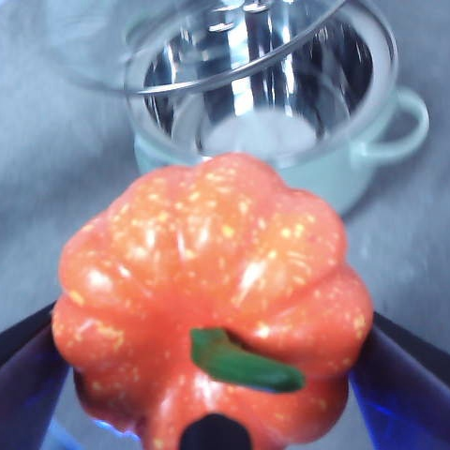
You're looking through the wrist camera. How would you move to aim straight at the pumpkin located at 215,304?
right: 0.1 centimeters; up: 2.7 centimeters
